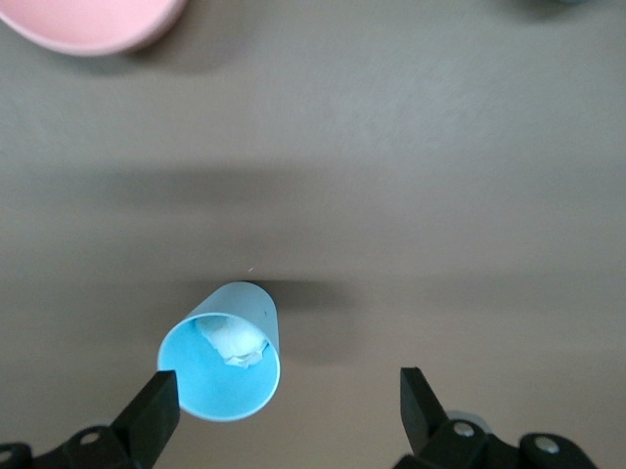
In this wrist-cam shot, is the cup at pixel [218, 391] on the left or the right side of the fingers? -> left
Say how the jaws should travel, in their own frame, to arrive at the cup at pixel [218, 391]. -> 5.7 cm to the left, 6.3 cm down, 9.8 cm forward.
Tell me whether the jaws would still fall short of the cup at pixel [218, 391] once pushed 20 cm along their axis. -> No.
